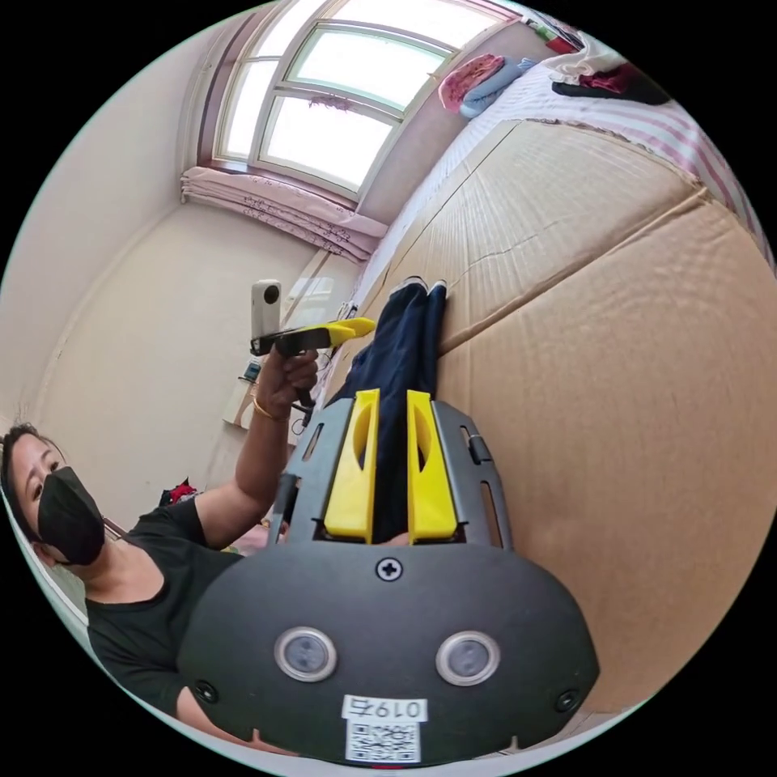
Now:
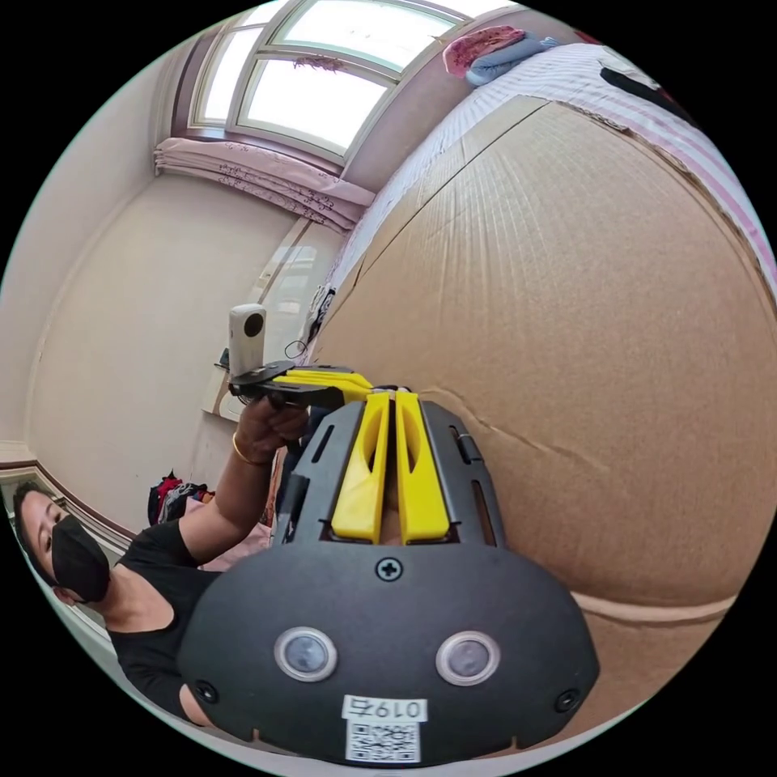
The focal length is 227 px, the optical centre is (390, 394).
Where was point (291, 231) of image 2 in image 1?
[311, 261]
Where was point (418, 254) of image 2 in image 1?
[441, 231]
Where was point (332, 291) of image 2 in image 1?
[354, 308]
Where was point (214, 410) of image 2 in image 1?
[236, 421]
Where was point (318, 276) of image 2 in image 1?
[337, 303]
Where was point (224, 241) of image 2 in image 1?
[249, 268]
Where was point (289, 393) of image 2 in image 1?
moved
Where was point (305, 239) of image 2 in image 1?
[324, 270]
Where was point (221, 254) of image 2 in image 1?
[247, 279]
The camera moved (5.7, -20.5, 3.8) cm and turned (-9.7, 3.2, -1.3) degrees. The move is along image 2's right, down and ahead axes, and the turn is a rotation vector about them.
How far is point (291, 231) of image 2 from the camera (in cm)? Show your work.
Match in image 1: (311, 261)
Lens distortion: too large to triangulate
Estimated depth ≈ 197.1 cm
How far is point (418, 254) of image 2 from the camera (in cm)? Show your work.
Match in image 1: (441, 231)
Lens distortion: too large to triangulate
Estimated depth ≈ 32.8 cm
